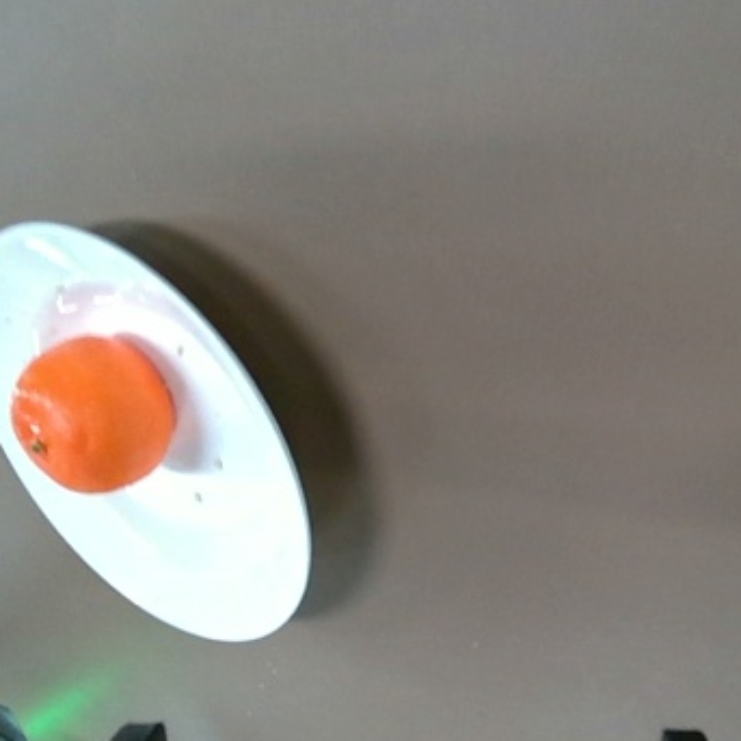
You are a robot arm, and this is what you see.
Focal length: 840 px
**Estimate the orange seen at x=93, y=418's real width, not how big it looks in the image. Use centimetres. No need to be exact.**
roughly 7 cm

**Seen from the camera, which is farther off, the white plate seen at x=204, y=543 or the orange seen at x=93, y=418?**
the white plate

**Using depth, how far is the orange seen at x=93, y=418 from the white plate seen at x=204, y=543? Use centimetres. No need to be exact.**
roughly 10 cm

